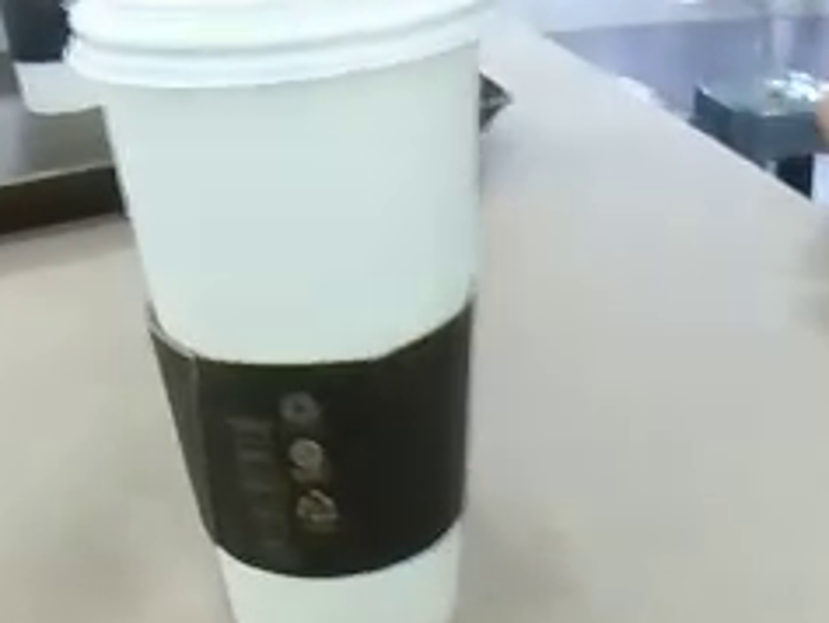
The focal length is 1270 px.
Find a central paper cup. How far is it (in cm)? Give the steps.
Pixel: (313, 302)
Endpoints: (146, 282), (478, 295)
Span in the image = sqrt((478 - 146)^2 + (295 - 282)^2) = 332 px
Physical span: about 7.2 cm
Depth = focal length * physical span / span in the image = 1270 * 7.2 / 332 = 27.5 cm
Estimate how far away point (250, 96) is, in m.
0.222
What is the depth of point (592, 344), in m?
0.447
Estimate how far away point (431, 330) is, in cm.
26.9
